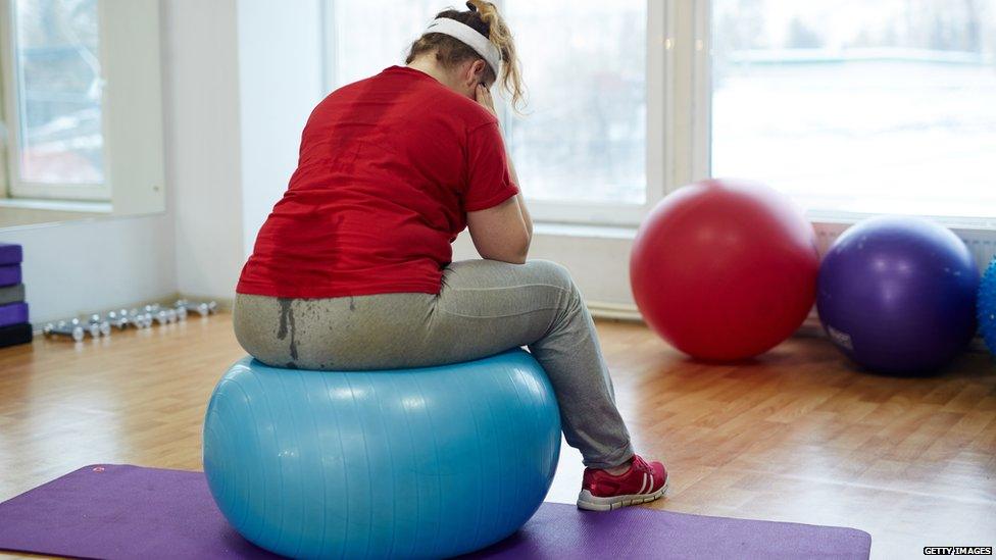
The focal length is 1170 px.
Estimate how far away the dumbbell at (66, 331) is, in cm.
456.6
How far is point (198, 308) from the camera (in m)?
5.11
